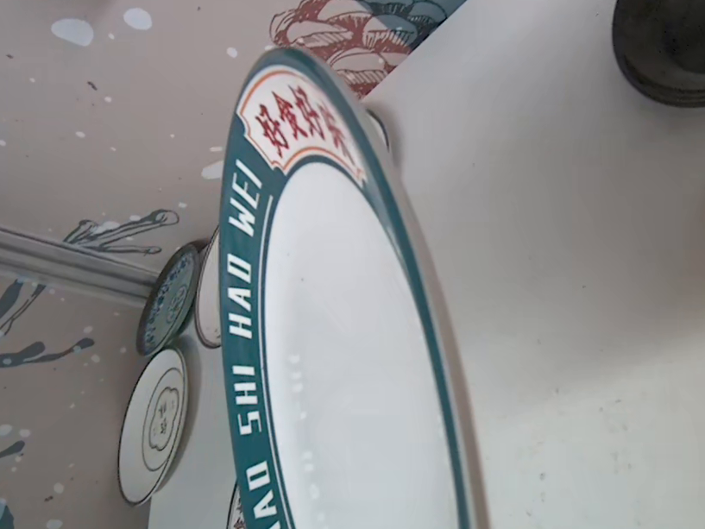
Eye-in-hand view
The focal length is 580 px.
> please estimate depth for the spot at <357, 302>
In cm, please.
16.7 centimetres.
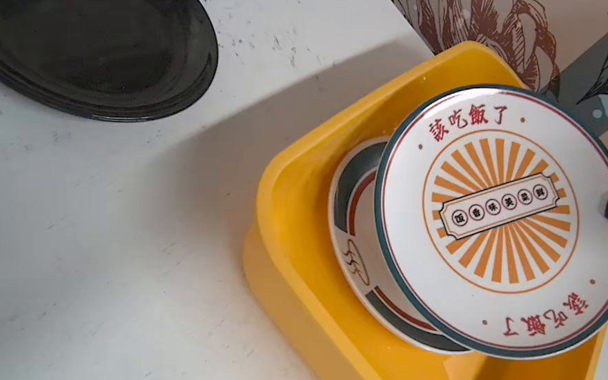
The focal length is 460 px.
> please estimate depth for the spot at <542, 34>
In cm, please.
50.9 centimetres.
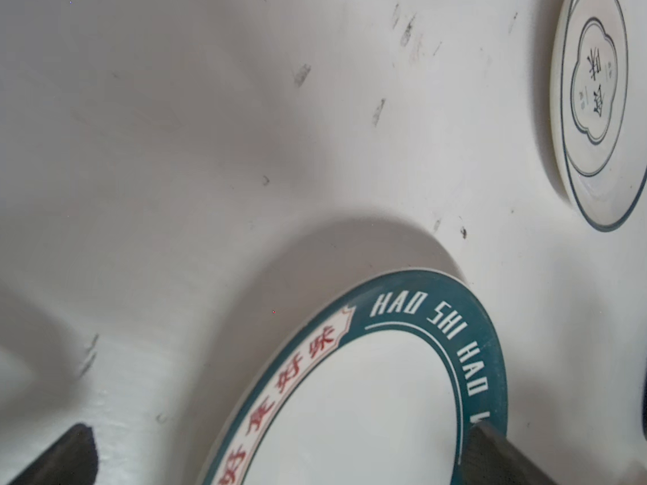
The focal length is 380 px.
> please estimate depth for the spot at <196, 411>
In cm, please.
12.2 centimetres.
